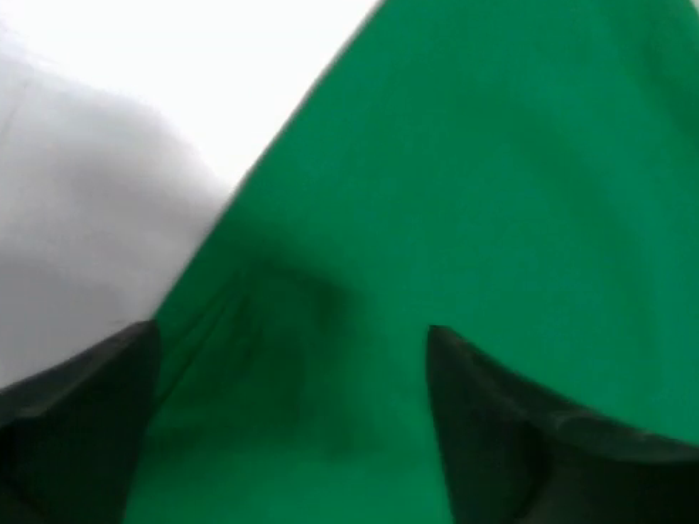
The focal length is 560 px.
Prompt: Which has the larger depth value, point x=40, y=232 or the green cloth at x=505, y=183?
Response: The green cloth at x=505, y=183

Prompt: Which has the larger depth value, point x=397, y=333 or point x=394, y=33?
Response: Point x=397, y=333

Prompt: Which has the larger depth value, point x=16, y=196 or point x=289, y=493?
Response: Point x=289, y=493

